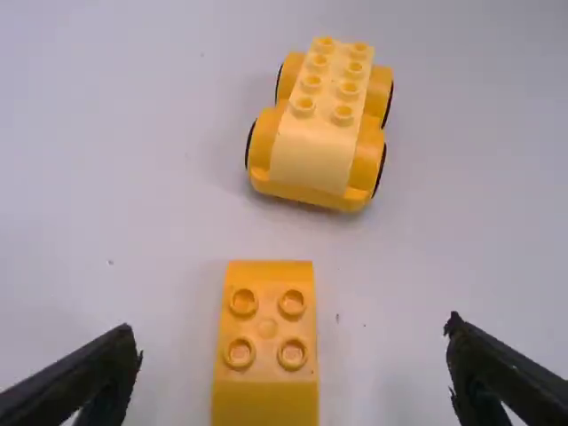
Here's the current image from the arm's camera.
**To get my fingers lined up with the yellow car, which way and how far do I move sideways? Give it in metres. Leave out the unit. Use signs: + is right.**
0.008

**How much should the end effector move right or left, up or down, and forward or back to get to the pale eight-stud brick? Give it in metres. Leave out the unit. Positive means right and up and forward.**
(0.012, 0.041, 0.071)

**How deep is the yellow car relative to the fingertips, in the gripper's pointing direction? Give it in metres. Leave out the unit.**
0.065

